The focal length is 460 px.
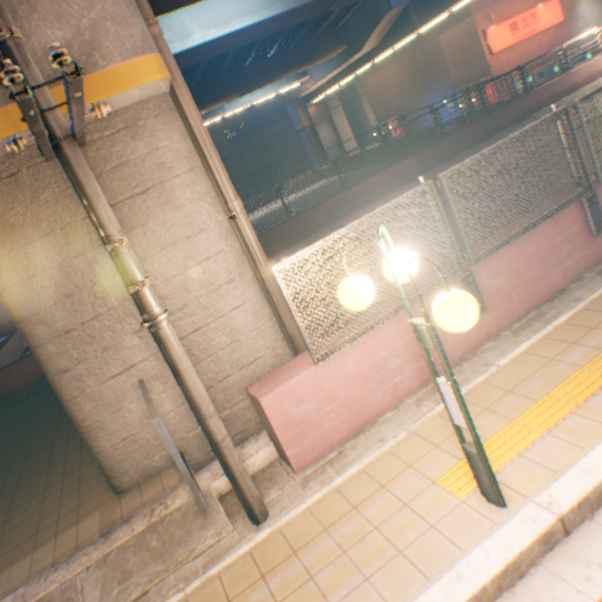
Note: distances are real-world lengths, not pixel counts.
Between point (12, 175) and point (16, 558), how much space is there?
15.5 feet

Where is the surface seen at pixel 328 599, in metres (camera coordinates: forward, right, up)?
(3.80, 0.17, -2.31)

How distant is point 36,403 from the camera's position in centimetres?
1151

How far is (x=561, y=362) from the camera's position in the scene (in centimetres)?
538

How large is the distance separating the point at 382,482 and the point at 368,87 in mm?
40369

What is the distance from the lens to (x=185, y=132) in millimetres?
5831

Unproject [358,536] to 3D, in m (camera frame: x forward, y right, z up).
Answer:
(4.24, 0.45, -2.03)

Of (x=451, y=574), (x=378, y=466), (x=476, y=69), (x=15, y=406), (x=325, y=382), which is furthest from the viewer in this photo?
(x=476, y=69)

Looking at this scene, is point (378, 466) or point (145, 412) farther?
point (145, 412)

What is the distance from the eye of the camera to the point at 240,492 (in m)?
4.67

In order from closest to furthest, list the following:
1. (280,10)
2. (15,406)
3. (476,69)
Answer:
(15,406) < (280,10) < (476,69)

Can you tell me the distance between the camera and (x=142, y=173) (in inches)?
218

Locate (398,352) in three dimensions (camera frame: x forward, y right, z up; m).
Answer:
(5.67, 1.09, -0.58)

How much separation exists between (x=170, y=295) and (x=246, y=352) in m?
1.35

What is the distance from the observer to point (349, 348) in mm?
5373

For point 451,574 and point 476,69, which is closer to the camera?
point 451,574

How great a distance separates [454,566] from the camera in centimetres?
370

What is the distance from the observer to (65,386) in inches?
216

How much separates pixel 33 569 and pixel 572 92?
25778 mm

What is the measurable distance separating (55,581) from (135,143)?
505cm

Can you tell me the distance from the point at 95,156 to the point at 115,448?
3735mm

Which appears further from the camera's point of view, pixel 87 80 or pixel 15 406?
pixel 15 406

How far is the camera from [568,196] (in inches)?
273
